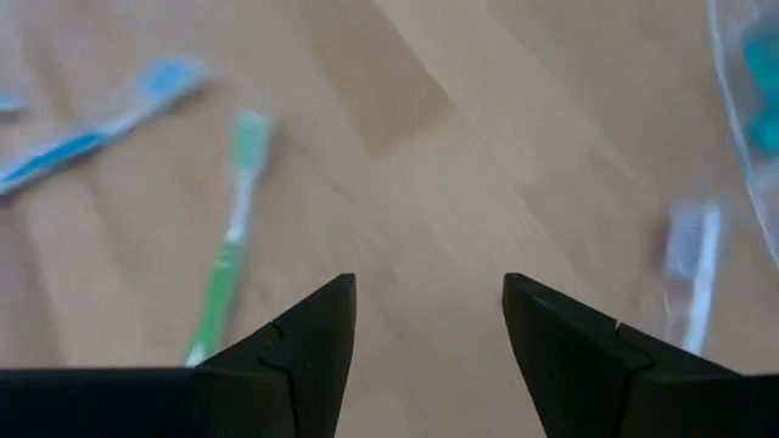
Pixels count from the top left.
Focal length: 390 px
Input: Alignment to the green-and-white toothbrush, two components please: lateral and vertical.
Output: left: 8.6 cm and up: 2.9 cm
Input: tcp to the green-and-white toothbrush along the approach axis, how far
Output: 12.0 cm
